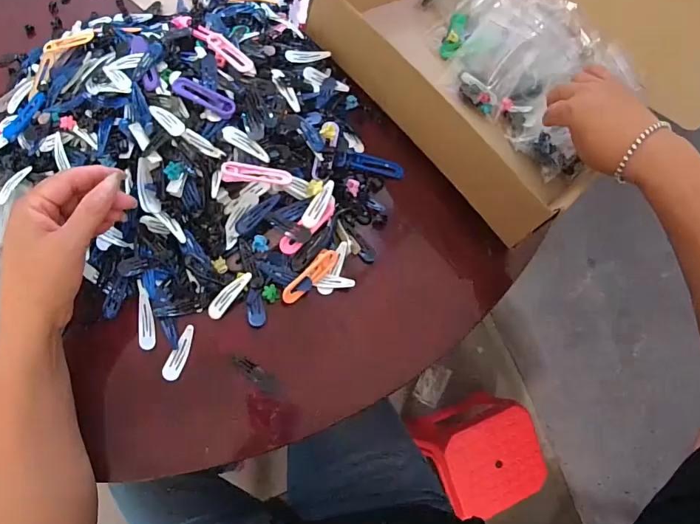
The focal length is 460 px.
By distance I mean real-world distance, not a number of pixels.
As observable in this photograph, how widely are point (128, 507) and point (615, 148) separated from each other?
69.6 centimetres

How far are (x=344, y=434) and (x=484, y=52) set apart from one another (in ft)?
1.672

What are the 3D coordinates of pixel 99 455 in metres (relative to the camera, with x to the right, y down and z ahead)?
(-0.208, 0.173, 0.322)

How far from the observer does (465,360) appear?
4.528 ft

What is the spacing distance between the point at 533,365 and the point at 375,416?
2.484 ft

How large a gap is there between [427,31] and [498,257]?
28.2cm

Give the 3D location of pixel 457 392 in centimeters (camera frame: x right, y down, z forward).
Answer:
(34.3, 42.0, 138.9)

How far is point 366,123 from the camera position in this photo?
441 mm

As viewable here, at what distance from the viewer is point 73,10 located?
16.73 inches

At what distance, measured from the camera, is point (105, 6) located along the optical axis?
432 mm

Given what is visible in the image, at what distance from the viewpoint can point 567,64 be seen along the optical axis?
415mm

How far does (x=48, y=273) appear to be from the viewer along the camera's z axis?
23.5 centimetres

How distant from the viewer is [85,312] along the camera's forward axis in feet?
1.082

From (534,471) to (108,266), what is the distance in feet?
3.450

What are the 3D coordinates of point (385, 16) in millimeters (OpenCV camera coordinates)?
(47, -294, 491)

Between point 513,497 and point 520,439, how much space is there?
5.81 inches

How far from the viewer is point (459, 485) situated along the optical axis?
0.914 meters

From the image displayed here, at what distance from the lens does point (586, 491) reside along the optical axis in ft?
3.675
